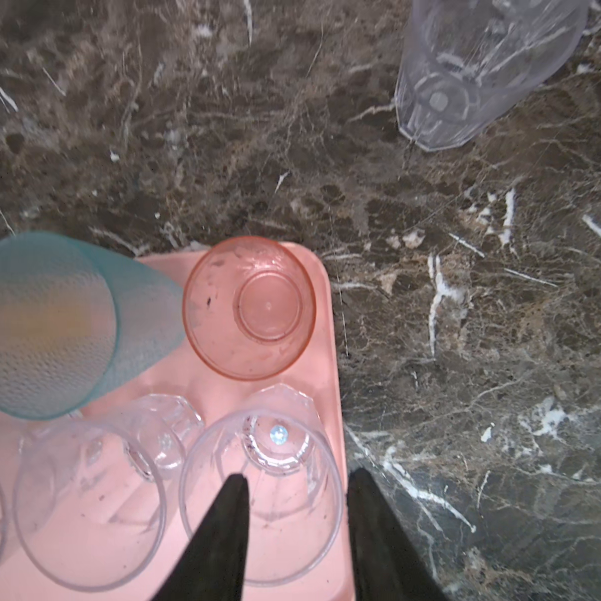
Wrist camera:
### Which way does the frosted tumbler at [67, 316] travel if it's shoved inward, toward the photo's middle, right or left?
right

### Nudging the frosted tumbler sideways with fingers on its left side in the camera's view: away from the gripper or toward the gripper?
toward the gripper

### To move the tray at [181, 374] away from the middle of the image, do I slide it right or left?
left

